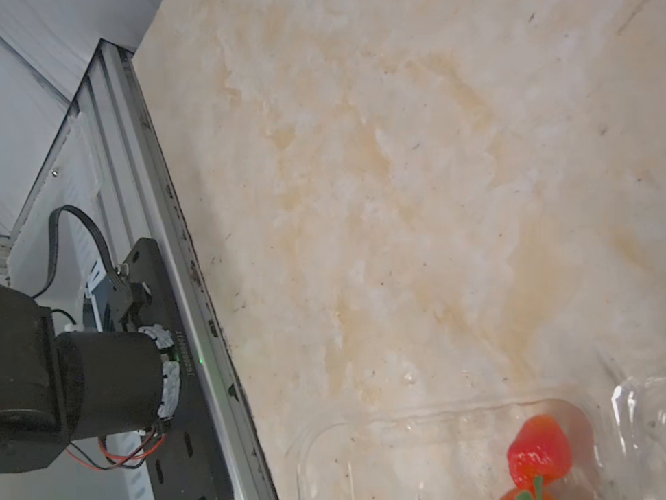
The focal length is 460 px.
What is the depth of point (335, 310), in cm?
24.2
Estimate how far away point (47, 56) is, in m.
0.41
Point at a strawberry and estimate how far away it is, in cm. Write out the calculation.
Pixel: (541, 448)
Endpoints: (508, 460), (567, 440)
Size in pixels = √((567 − 508)² + (460 − 440)²) = 62 px
Physical size ≈ 2.1 cm
Depth = focal length × physical size ÷ size in pixels = 460 × 2.1 ÷ 62 = 15.6 cm
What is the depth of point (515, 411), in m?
0.18
